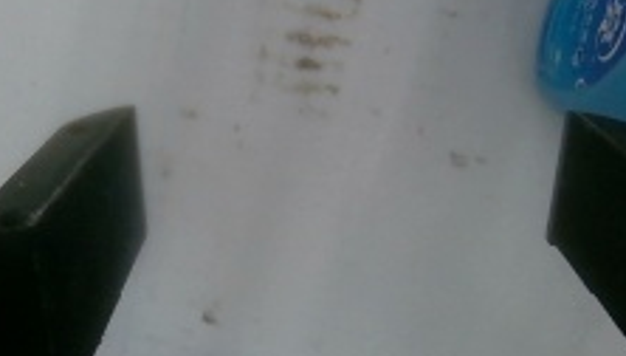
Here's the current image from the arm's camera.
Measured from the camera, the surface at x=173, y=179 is 29.3 cm away.
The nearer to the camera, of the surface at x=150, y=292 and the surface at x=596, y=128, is the surface at x=596, y=128.
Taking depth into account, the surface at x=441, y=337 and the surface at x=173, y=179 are 14.8 cm apart.
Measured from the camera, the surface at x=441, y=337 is 30.1 cm away.
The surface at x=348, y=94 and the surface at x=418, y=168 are 4.6 cm apart.
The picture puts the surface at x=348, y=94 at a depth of 27.6 cm.
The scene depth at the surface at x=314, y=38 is 27.1 cm.
